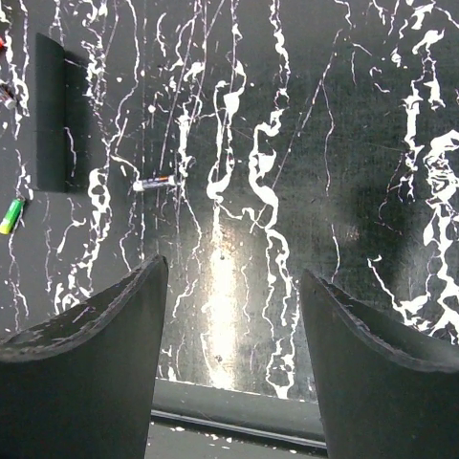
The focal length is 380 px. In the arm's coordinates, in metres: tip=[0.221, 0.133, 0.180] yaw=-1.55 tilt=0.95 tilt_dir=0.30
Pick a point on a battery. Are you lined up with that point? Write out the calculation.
Battery: at (13, 212)
Going straight down, the gripper lands at: (308, 261)
Error right in the picture: about -0.314 m
Error up in the picture: about 0.051 m
Picture right, in the arm's axes = (cos(yaw), sin(yaw)) = (cos(-1.55), sin(-1.55)) = (0.021, -1.000)
Picture up, in the arm's axes = (-sin(yaw), cos(yaw)) = (1.000, 0.021)
Move = error right * picture right + error up * picture up = -0.314 * (0.021, -1.000) + 0.051 * (1.000, 0.021) = (0.044, 0.315) m
Goal = tip + move = (0.221, 0.133) + (0.044, 0.315) = (0.265, 0.448) m
Length of the move = sqrt(0.044^2 + 0.315^2) = 0.318 m
Lined up (within 0.02 m)? 0.318 >= 0.02, so no
